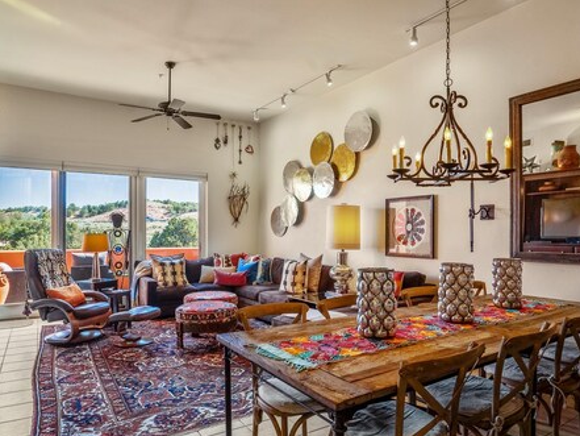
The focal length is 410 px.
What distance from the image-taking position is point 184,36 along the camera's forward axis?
4252 millimetres

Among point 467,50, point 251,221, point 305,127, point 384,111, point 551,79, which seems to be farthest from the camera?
point 251,221

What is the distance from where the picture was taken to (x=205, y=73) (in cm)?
526

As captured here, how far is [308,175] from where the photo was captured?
20.8 ft

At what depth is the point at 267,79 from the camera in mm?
5526

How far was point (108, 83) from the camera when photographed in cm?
565

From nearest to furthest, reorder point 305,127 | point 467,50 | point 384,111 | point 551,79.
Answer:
point 551,79, point 467,50, point 384,111, point 305,127

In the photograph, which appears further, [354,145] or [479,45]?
[354,145]

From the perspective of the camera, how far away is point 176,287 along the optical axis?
584 centimetres

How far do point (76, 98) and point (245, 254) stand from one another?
349 centimetres

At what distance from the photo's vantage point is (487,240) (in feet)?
12.7

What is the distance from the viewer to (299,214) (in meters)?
6.50

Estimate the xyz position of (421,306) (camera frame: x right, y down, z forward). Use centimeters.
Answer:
(88, 59, 274)

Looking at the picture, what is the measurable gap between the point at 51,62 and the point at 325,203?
383 centimetres

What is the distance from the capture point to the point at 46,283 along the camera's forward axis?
465 cm

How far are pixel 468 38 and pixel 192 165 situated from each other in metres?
4.68

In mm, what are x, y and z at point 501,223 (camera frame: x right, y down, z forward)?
(1931, 52, 3754)

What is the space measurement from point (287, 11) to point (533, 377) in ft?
11.2

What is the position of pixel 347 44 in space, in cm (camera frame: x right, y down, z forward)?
(61, -182, 444)

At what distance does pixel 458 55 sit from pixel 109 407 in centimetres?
441

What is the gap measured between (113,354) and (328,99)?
4.29 meters

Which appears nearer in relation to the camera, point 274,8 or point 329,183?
point 274,8

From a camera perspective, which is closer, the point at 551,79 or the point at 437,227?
the point at 551,79
